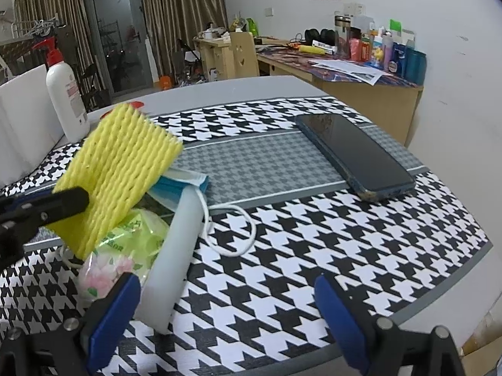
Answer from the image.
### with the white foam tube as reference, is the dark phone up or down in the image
up

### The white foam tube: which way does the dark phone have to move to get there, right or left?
left

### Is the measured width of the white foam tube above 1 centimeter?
yes

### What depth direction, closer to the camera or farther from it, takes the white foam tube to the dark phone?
farther

